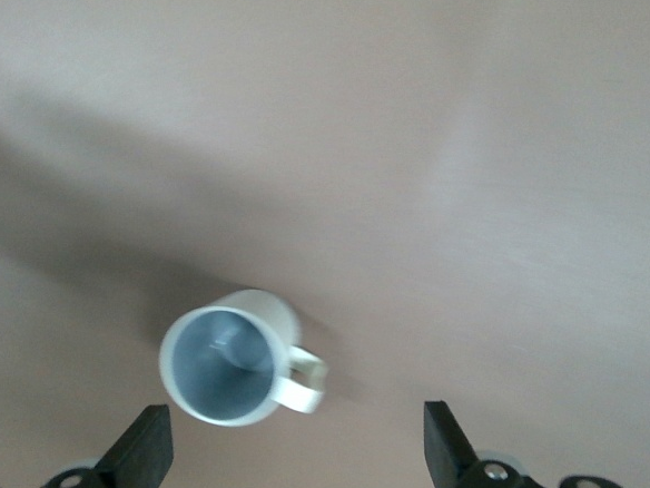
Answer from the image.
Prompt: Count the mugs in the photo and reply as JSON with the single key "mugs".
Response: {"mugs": 1}

Prompt: Range to the cup located at (x=238, y=357)?
Response: Approximately 36.0 cm.

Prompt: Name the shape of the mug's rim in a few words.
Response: Round, like a circle

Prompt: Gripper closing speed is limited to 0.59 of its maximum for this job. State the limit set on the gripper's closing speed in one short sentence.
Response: The gripper's closing speed is limited to 0.59 of its maximum.

Prompt: How far do you reckon the cup located at (x=238, y=357) is from the point at (x=641, y=114)?
Response: Approximately 38.3 cm.

Prompt: What's the camera's distance to the point at (x=512, y=159)?
Response: Approximately 35.3 cm.

Prompt: From this vantage point, how far off is the point at (x=96, y=347)?
Response: Approximately 38.7 cm.

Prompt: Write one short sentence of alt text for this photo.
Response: A white mug rests on a plain, pale surface between two black gripper fingers.

